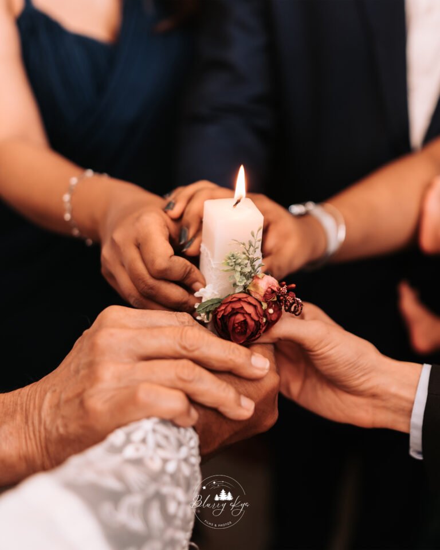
- object width the silver chain bracelet: 7.3 cm
